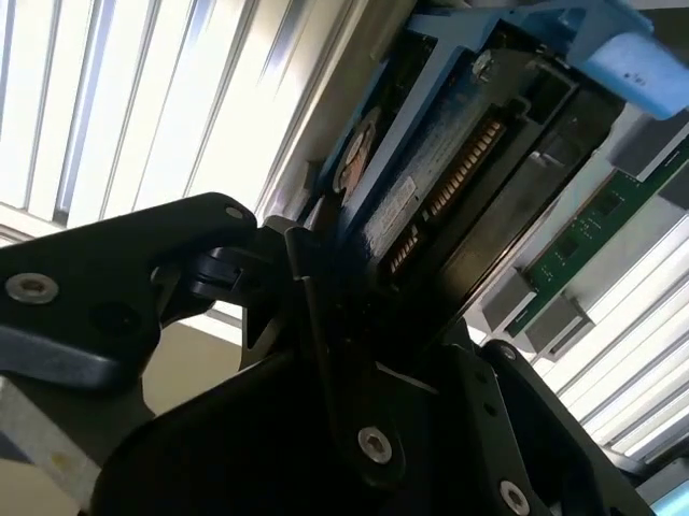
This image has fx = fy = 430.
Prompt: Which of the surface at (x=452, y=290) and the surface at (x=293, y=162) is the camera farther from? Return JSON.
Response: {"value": "surface at (x=293, y=162)"}

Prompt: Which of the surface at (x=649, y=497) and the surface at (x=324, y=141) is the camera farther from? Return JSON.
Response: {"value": "surface at (x=649, y=497)"}

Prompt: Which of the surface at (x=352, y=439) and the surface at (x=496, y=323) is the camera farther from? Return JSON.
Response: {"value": "surface at (x=496, y=323)"}

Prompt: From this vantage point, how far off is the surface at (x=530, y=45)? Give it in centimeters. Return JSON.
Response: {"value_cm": 9}

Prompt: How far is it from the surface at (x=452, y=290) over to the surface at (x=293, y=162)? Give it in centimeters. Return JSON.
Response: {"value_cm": 16}

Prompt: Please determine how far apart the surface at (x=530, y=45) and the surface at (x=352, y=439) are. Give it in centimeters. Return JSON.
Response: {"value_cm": 8}

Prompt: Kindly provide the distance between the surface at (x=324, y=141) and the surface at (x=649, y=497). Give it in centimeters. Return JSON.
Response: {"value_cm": 38}

